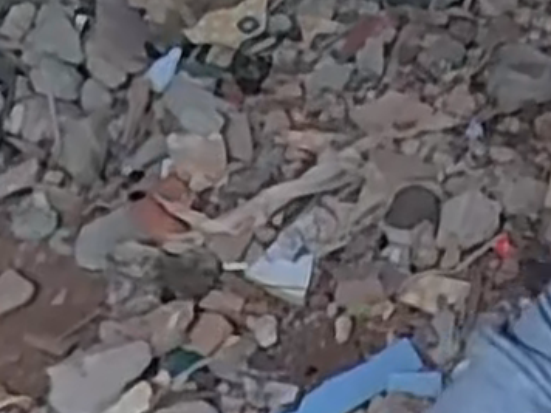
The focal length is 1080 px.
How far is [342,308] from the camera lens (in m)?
1.254

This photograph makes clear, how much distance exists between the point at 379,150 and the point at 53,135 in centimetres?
49.4

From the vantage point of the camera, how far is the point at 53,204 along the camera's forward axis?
4.903 feet

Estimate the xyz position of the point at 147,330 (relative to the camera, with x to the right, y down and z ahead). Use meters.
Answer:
(-0.138, 0.137, 1.265)

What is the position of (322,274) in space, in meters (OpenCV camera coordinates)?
(0.057, 0.080, 1.288)

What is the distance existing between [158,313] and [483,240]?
380mm

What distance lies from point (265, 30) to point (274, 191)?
330mm

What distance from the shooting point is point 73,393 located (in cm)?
119.4

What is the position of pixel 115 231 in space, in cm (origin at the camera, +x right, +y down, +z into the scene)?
(-18.8, 2.9, 137.0)

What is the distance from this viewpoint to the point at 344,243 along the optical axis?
130.6 centimetres

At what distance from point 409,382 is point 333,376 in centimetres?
8.3

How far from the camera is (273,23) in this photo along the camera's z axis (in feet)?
5.342

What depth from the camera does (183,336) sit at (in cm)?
126.5

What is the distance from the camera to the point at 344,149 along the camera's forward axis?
138.7 cm

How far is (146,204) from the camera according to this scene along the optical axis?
1.385 meters

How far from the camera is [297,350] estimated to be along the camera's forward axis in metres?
1.240

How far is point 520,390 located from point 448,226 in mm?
853
